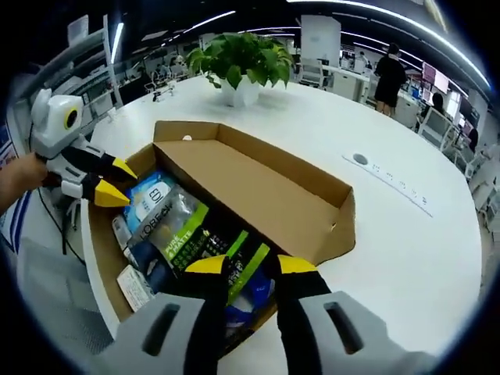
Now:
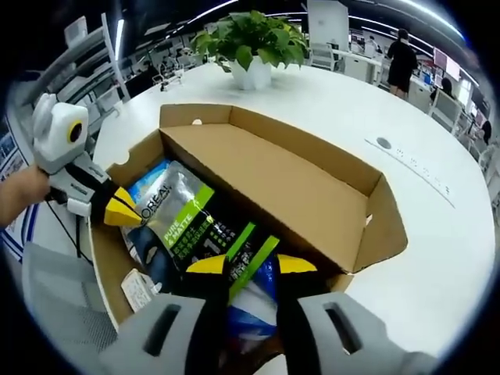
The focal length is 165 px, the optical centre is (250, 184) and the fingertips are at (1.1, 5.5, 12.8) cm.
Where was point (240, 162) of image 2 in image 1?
[223, 177]
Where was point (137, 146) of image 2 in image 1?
[132, 157]
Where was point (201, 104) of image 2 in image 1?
[191, 121]
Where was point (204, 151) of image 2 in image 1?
[193, 167]
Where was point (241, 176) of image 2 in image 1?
[225, 187]
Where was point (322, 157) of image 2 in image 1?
[298, 174]
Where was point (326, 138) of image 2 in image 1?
[301, 156]
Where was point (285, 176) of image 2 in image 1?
[261, 191]
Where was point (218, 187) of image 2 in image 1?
[204, 198]
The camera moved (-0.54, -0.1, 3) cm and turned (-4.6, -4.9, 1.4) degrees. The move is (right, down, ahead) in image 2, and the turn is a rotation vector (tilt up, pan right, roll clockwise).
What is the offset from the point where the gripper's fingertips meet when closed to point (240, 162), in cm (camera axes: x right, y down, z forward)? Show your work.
In image 1: (223, 177)
Lens distortion: small
With the camera's turn undone = (223, 177) rotated by (4.6, 4.9, -1.4) degrees = (237, 164)
Parallax in x = 237 − 240 = -3 px, too small to triangulate
Depth by eye ≈ 17.1 cm
Right of the camera = (x − centre x) × depth / focal length = (240 − 250) × 17.1 / 165 = -1.0 cm
Down from the camera = (y − centre y) × depth / focal length = (162 − 184) × 17.1 / 165 = -2.3 cm
From the fingertips = (right, down, depth) − fingertips = (-1.0, -2.3, 17.1) − (1.1, 5.5, 12.8) = (-2.1, -7.8, 4.3) cm
Between the fingers? no
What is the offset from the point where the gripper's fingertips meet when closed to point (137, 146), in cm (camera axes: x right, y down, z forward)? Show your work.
In image 1: (132, 157)
Lens distortion: too large to triangulate
Depth by eye ≈ 20.5 cm
Right of the camera ≈ -17.4 cm
Down from the camera ≈ -5.9 cm
From the fingertips = (right, down, depth) − fingertips = (-17.4, -5.9, 20.5) − (1.1, 5.5, 12.8) = (-18.5, -11.4, 7.7) cm
Between the fingers? no
